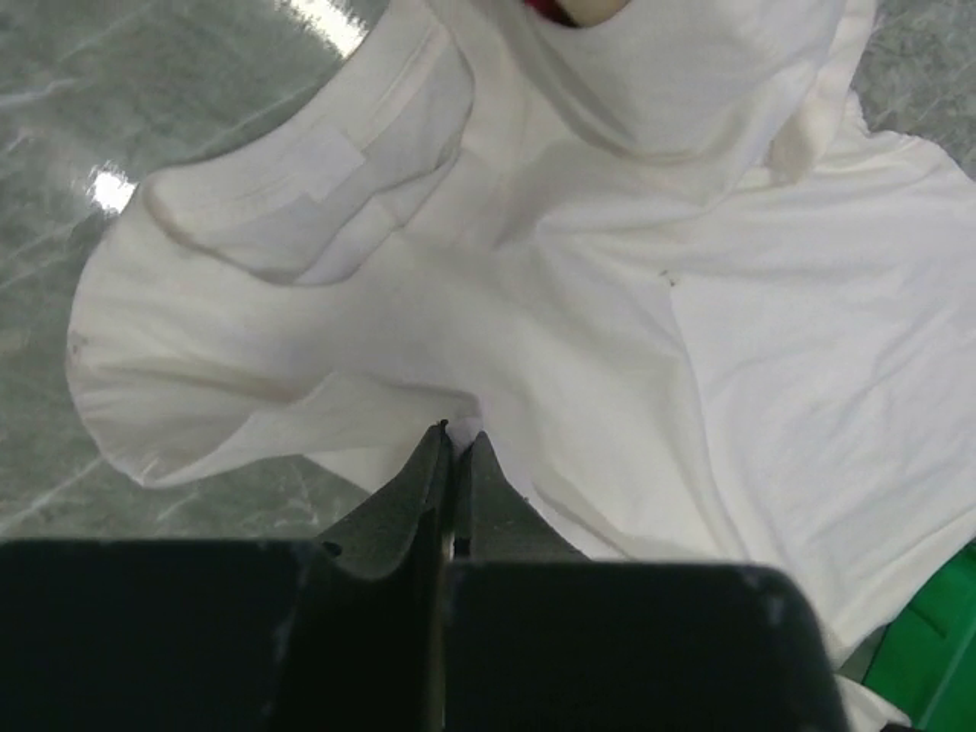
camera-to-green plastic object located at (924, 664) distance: 505 millimeters
